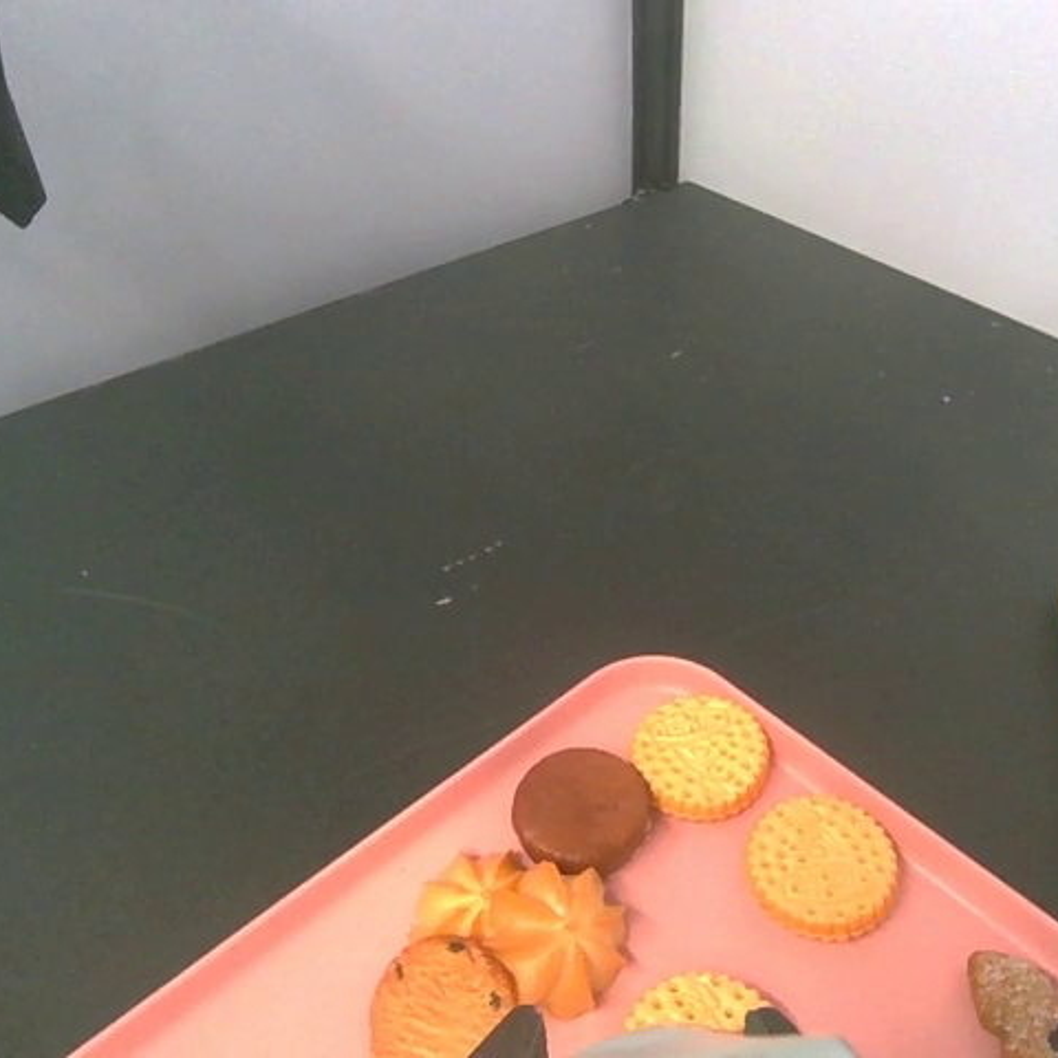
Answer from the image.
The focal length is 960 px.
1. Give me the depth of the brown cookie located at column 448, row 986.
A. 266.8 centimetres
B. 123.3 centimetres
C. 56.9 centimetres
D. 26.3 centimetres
D
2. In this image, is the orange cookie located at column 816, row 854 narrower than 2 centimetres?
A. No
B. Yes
A
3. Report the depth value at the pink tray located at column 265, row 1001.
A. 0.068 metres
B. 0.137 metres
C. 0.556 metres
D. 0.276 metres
D
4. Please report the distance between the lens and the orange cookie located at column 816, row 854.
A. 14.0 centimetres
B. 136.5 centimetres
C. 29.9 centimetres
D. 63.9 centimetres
C
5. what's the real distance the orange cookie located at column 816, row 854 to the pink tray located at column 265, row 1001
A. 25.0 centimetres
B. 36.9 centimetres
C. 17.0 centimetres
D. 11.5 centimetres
C
